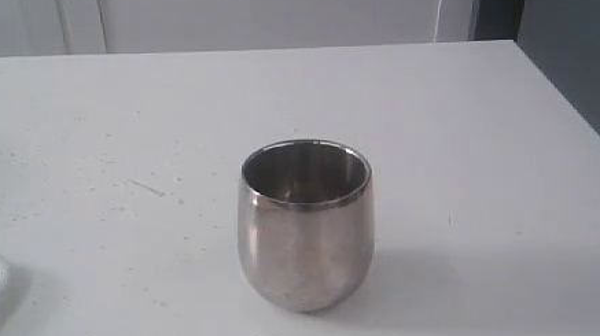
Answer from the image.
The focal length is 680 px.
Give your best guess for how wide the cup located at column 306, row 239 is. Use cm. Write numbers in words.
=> Seven centimetres.
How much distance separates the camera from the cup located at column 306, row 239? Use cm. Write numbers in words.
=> Thirty-three centimetres.
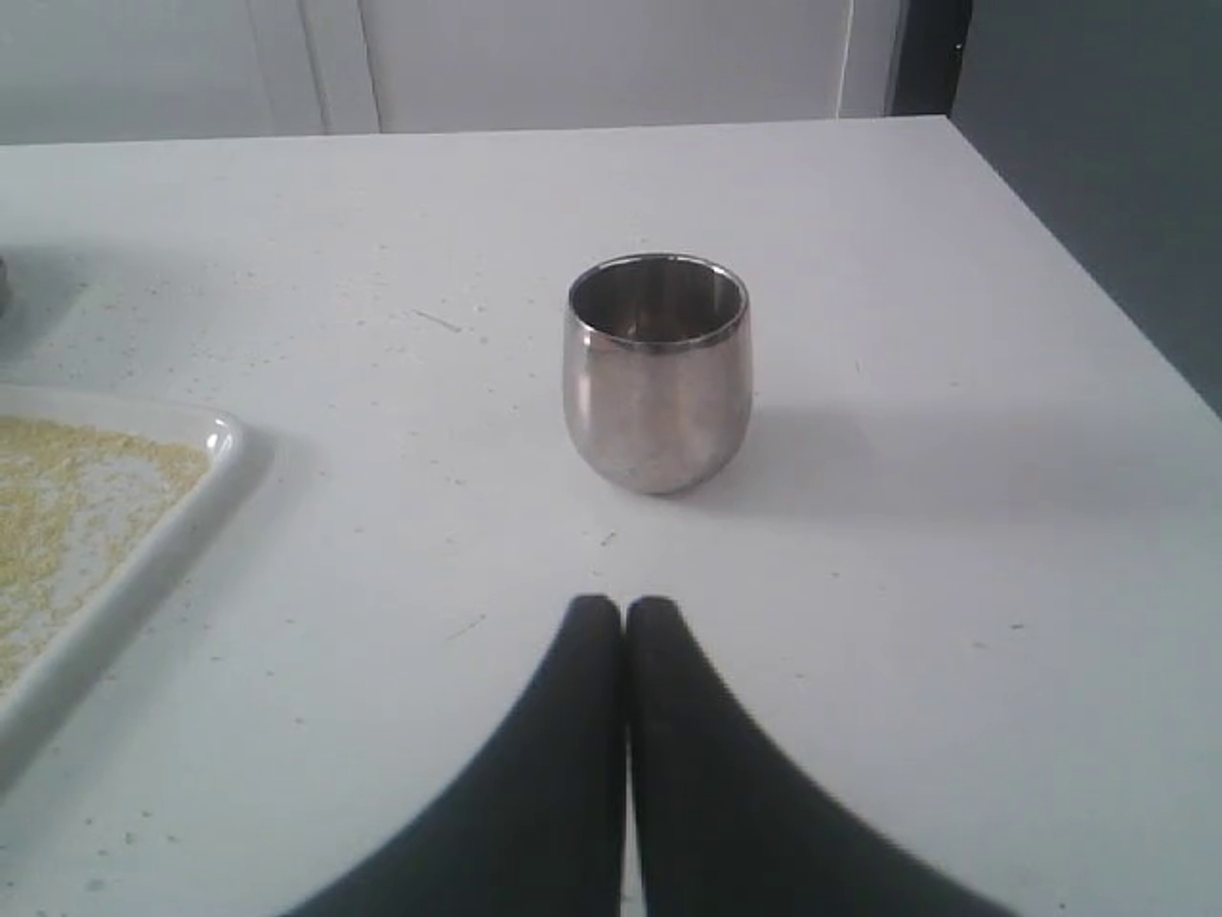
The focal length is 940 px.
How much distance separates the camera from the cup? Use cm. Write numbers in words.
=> Thirty-eight centimetres.
